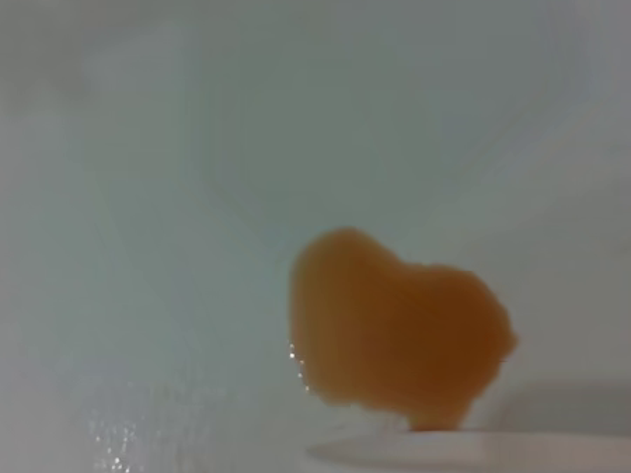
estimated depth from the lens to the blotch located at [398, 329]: 21.6 cm
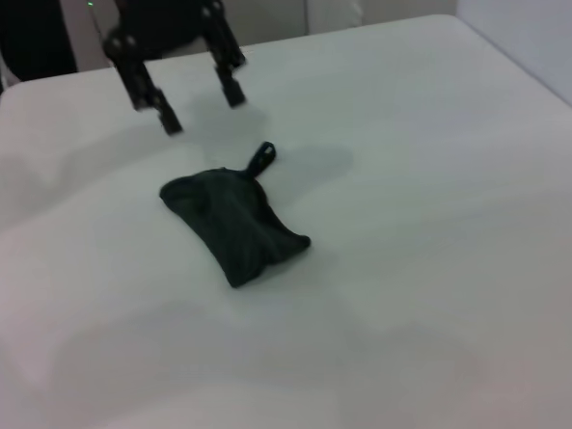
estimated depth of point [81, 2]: 168.5 cm
